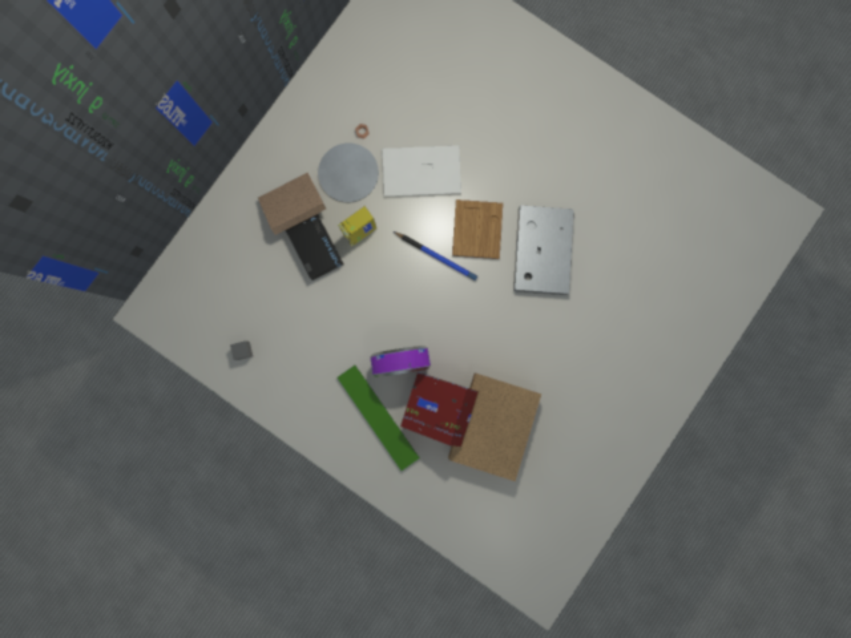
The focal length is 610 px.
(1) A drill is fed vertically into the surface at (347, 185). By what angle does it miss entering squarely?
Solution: roughly 0°
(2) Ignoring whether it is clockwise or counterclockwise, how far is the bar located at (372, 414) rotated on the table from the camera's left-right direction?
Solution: roughly 55°
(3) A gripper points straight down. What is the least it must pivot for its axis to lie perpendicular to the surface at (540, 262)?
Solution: roughly 0°
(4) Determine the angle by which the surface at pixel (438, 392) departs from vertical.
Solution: roughly 60°
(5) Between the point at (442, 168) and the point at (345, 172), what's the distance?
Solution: roughly 15.1 cm
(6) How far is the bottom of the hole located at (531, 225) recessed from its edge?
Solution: roughly 0.5 cm
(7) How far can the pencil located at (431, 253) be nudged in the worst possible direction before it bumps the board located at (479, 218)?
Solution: roughly 0.8 cm
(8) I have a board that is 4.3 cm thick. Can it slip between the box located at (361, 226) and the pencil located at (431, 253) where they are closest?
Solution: nope
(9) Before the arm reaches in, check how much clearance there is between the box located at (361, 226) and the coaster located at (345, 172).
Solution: roughly 2.9 cm
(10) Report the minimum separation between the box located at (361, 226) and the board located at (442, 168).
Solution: roughly 3.9 cm
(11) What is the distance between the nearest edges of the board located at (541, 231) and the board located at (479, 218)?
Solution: roughly 2.4 cm
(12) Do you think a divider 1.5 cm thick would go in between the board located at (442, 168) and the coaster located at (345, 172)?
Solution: nope
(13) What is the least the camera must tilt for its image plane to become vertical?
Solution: roughly 85°
